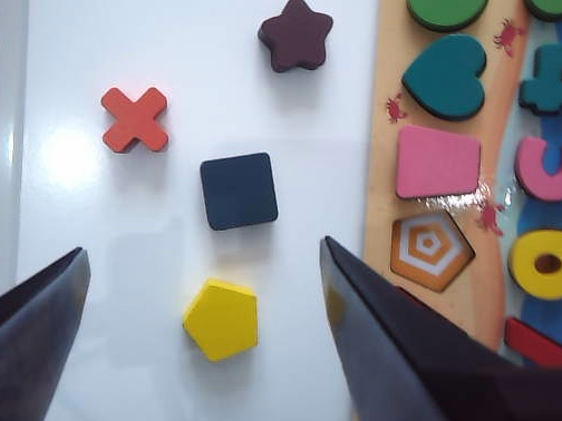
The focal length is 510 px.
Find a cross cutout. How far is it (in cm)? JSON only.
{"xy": [135, 124], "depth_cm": 21.7}
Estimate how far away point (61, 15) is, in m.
0.224
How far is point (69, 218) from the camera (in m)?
0.227
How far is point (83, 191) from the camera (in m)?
0.227
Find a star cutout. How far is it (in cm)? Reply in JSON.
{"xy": [294, 35], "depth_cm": 22.2}
